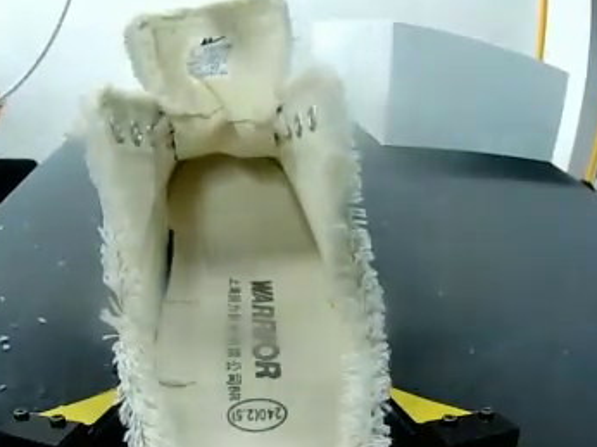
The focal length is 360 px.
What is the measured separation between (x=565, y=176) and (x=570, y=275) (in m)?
0.278

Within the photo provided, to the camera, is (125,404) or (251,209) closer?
(125,404)

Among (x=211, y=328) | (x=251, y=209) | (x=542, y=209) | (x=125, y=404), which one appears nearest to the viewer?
(x=125, y=404)

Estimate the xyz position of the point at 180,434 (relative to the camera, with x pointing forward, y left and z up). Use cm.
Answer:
(8.7, 3.3, -5.9)

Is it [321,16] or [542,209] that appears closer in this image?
[542,209]

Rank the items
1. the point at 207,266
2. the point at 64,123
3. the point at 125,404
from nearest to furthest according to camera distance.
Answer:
the point at 125,404 < the point at 207,266 < the point at 64,123

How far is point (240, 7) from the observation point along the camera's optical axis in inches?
6.44

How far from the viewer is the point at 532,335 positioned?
0.154m

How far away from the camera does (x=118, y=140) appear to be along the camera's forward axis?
11.1 cm

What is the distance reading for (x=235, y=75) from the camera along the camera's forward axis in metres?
0.173

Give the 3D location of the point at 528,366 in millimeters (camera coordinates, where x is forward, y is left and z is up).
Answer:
(137, -111, -62)

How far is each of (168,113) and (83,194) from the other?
0.538ft

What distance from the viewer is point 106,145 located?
10.2 cm

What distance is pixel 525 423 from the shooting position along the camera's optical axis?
0.363ft

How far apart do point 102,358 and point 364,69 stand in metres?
0.431

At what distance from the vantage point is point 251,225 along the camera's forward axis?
15.9 cm

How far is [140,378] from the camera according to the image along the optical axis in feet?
0.266

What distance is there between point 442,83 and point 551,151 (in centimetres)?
22.7

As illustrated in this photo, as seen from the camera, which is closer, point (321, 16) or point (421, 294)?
point (421, 294)

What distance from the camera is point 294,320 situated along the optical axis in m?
0.123

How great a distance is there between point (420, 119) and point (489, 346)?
11.81 inches

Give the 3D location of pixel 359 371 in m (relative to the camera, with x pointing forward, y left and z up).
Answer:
(0.088, -0.017, -0.038)

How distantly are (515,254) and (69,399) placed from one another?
0.882 ft
